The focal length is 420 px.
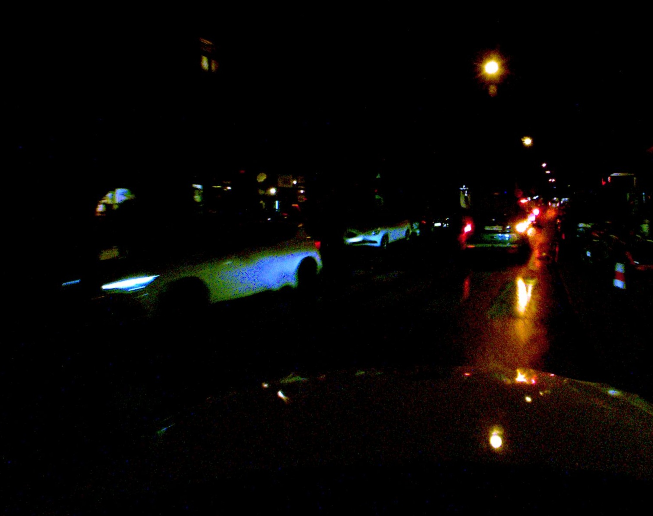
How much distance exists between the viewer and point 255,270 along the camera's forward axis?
7454 millimetres

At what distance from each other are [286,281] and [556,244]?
9.28m

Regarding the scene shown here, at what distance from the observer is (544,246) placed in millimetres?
13004

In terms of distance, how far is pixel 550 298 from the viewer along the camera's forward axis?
21.0ft

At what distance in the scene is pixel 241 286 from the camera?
726cm

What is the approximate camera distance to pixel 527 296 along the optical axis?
6.72 metres

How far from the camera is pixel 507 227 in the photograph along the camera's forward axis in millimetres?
11340

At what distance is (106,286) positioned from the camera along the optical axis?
6.20 metres

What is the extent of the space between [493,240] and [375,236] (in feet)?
17.7

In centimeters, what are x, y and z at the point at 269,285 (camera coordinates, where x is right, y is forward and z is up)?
(-92, 783, -44)

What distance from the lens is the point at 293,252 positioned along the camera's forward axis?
820 centimetres

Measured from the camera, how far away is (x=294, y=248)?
820cm

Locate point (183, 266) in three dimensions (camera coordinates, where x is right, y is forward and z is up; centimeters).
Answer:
(-191, 644, -8)

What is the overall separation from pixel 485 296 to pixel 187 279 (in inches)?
179

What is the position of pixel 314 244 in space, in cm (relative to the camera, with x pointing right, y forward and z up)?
(-20, 867, 28)
